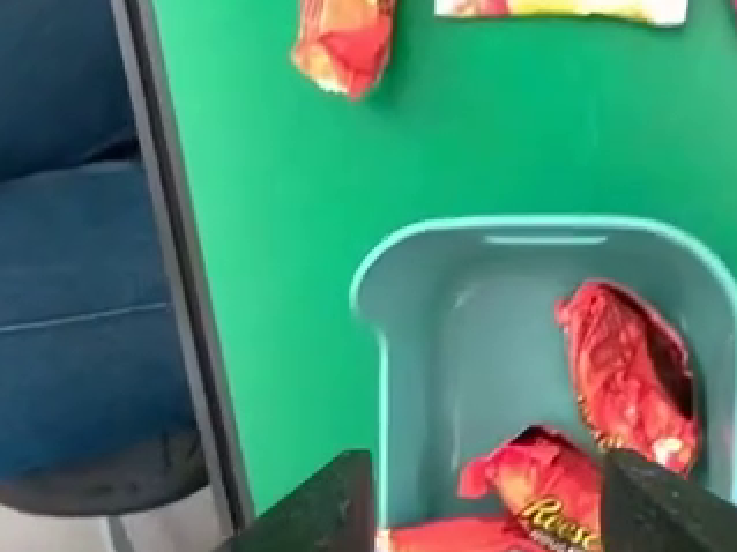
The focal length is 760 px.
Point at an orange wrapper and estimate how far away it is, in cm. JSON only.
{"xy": [345, 47], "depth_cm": 23.8}
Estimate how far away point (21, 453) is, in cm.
53.8
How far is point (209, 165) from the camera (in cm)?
29.1
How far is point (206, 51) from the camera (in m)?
0.285
